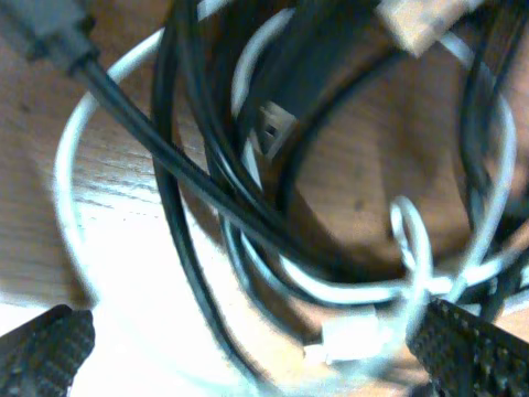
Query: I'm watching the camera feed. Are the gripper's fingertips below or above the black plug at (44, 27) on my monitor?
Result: below
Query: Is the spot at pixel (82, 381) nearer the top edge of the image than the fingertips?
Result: no
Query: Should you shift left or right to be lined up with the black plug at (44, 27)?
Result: left
